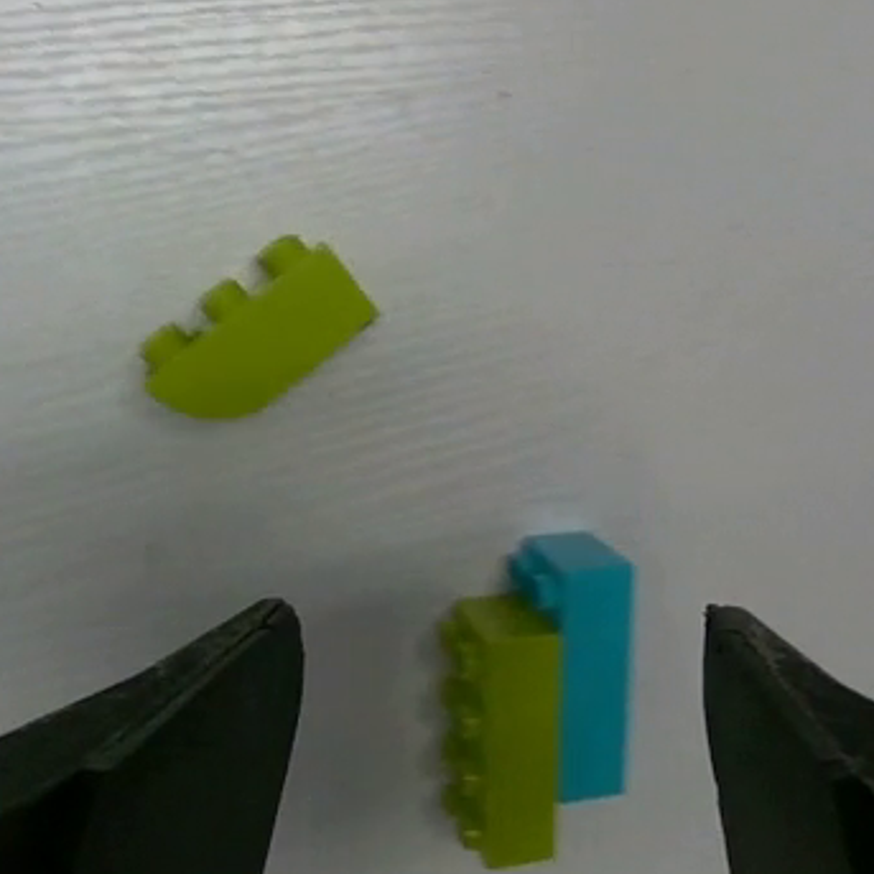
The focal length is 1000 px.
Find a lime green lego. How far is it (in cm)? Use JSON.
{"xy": [266, 337], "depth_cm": 20.9}
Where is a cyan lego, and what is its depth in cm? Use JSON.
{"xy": [572, 579], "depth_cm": 24.4}
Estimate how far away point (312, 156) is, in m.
0.23
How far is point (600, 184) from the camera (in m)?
0.25
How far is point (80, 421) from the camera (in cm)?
22.6
